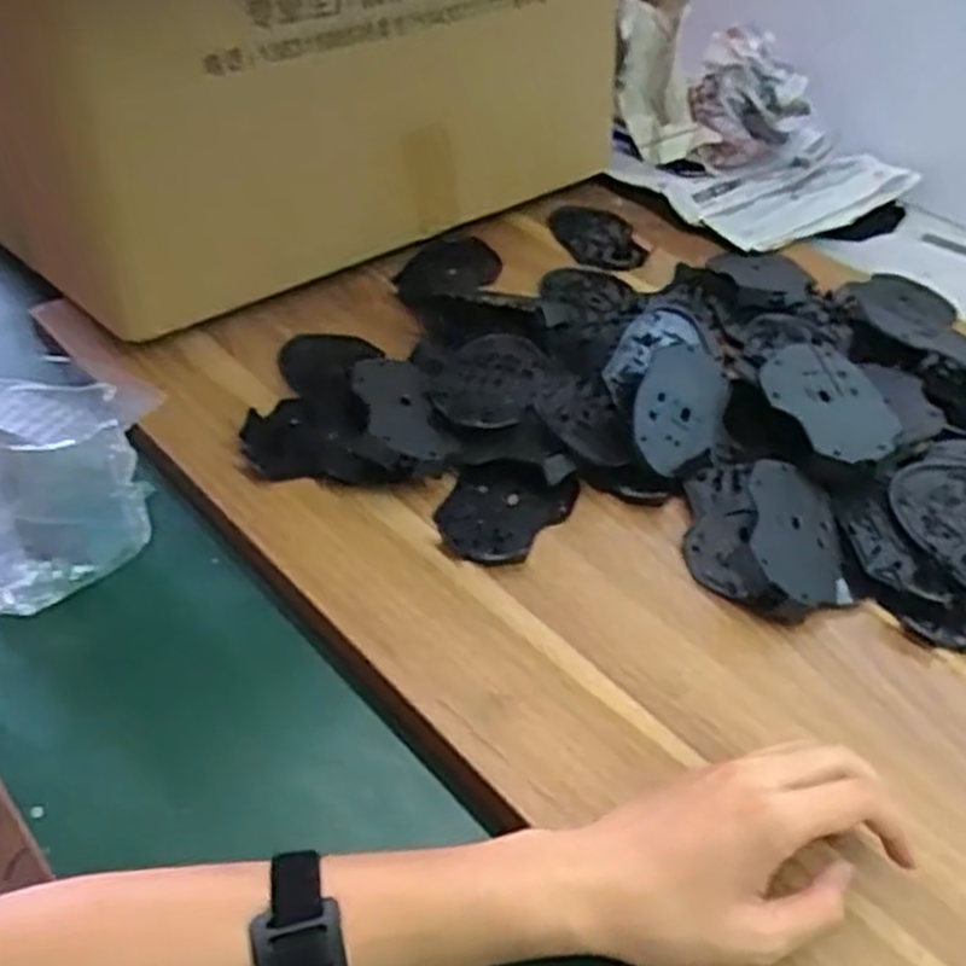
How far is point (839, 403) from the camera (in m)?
0.636
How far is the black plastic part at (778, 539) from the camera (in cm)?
58.3
